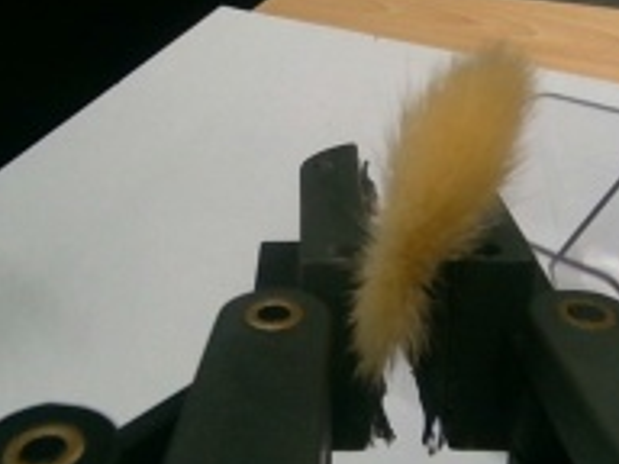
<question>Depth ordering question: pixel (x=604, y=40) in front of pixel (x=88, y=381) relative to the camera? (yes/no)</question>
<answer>no</answer>
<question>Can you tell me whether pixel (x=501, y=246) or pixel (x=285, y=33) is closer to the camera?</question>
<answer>pixel (x=501, y=246)</answer>
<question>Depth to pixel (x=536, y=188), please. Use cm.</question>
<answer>25.4</answer>
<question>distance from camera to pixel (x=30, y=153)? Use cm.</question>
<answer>55.4</answer>
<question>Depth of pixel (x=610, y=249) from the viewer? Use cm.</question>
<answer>21.4</answer>
